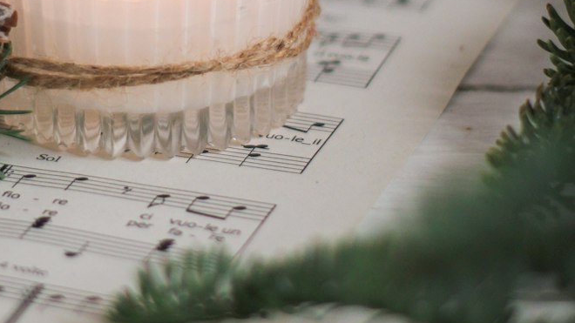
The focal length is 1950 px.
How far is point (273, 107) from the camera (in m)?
0.412
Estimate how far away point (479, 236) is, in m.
0.314
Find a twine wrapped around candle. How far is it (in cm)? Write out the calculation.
Position in the image: (167, 70)
Endpoints: (11, 75), (311, 38)
Apparent span = √((311 - 11)² + (75 - 38)²) = 302 px
Real span ≈ 6.1 cm
Distance from the camera = focal length × real span / apparent span = 1950 × 6.1 / 302 = 39.4 cm
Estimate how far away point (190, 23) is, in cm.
39.1
